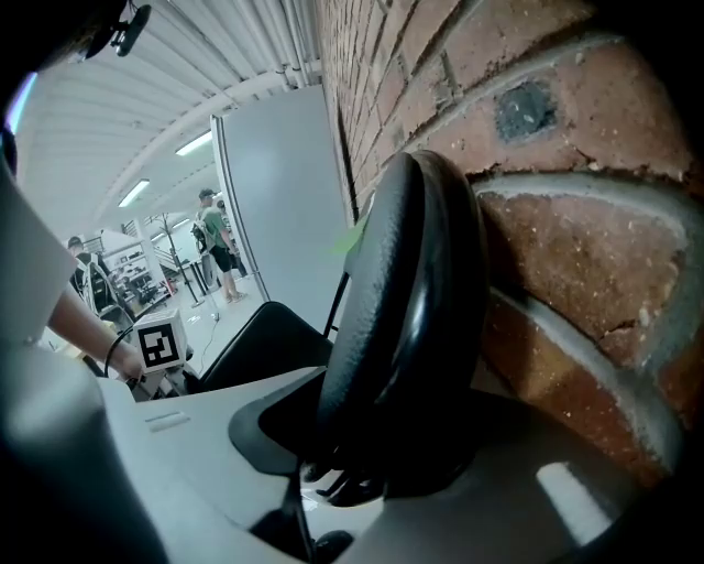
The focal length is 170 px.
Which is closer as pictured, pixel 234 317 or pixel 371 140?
pixel 371 140

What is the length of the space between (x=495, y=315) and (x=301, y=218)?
714 mm

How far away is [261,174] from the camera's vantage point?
0.56 m

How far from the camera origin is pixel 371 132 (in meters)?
0.25

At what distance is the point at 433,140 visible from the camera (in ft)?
0.35

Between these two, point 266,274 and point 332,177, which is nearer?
point 332,177

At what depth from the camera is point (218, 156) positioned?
49.6 cm

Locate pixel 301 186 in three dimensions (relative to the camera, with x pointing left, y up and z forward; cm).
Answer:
(20.1, 40.7, 60.3)

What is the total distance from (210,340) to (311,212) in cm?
165.7

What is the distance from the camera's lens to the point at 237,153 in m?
0.51

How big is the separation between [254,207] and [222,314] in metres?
1.85

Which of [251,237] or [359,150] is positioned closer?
[359,150]

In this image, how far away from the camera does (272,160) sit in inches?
21.45

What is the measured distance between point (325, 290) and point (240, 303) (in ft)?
6.10

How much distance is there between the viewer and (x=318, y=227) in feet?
2.22

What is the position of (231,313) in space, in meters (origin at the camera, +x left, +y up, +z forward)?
(1.485, -0.329, 1.792)

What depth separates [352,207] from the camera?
25.80 inches
